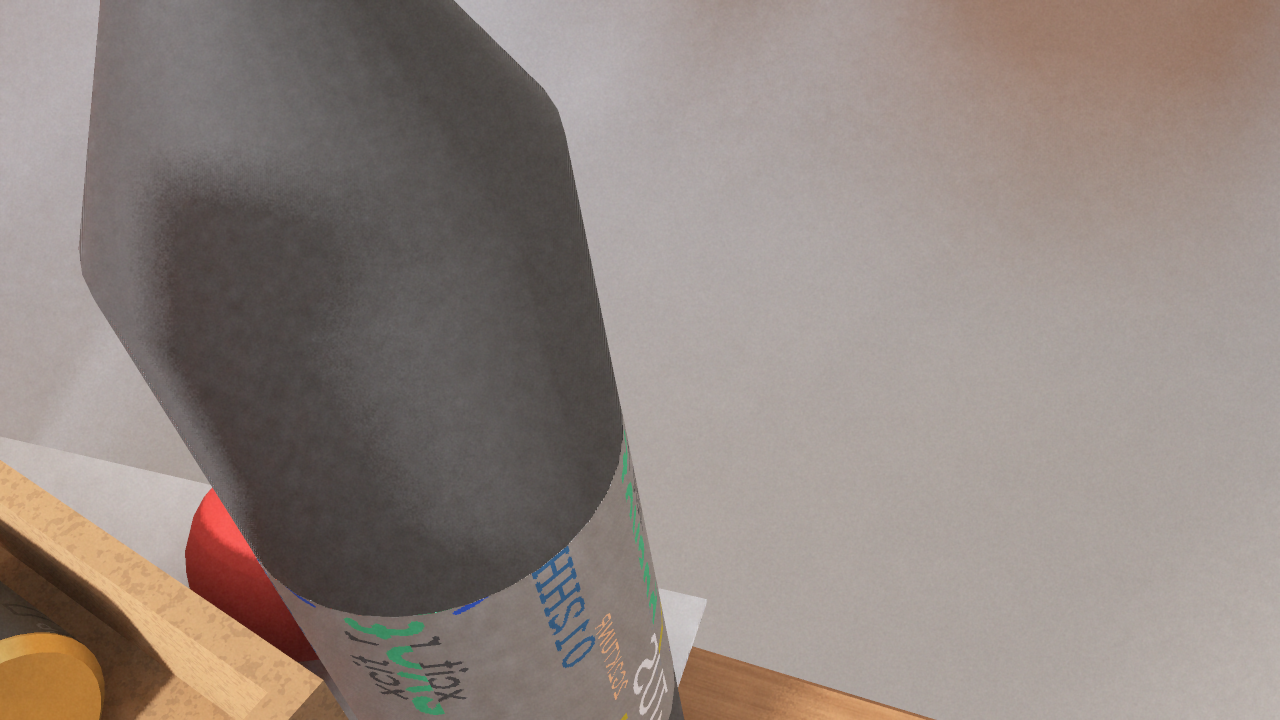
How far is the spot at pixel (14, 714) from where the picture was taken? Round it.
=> 37 cm
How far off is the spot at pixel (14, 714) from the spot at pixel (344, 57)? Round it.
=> 28 cm
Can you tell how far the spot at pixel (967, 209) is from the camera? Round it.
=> 142 cm
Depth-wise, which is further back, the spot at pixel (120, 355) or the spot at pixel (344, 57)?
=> The spot at pixel (120, 355)
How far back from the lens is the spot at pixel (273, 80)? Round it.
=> 18 cm
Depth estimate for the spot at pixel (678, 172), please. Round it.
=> 153 cm
